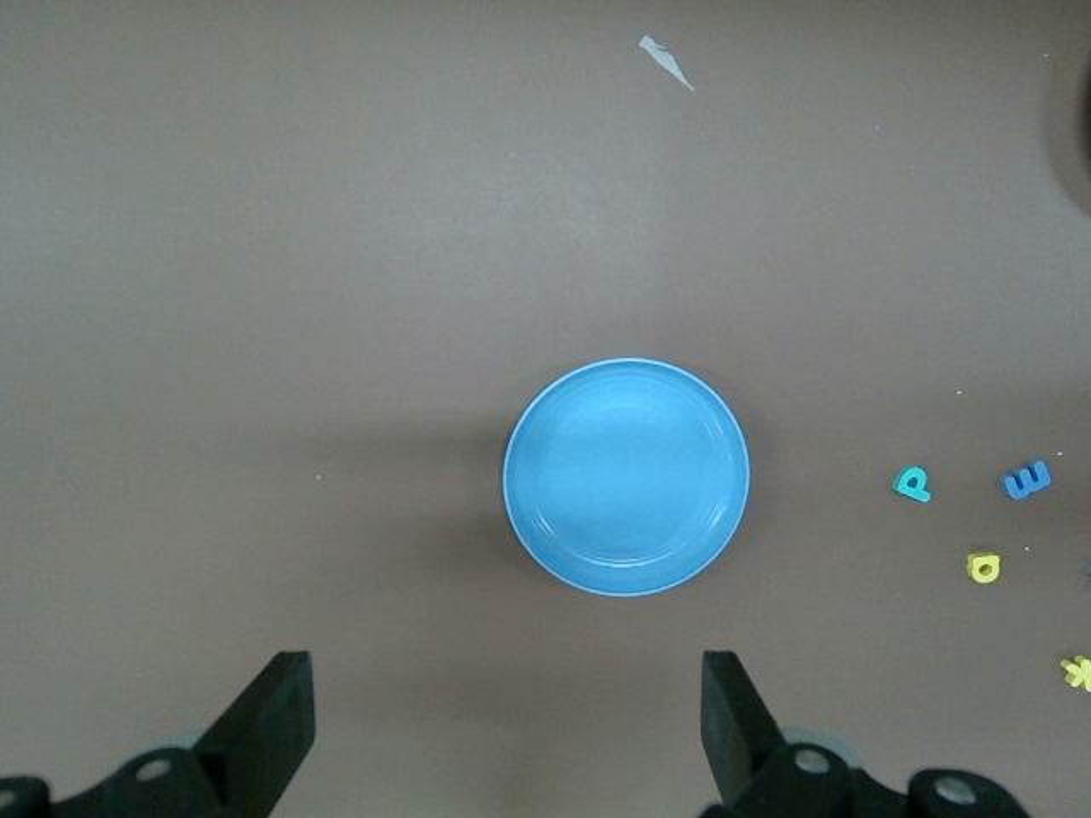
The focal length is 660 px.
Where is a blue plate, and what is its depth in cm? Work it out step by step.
Pixel: (626, 464)
Edges: (541, 562), (712, 391)
Size in the image = √((712 − 541)² + (562 − 391)²) = 242 px
Actual size ≈ 19.5 cm
Depth = focal length × actual size ÷ size in the image = 660 × 19.5 ÷ 242 = 53.2 cm
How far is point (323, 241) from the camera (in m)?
0.515
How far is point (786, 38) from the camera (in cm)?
50.0
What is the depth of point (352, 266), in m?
0.519
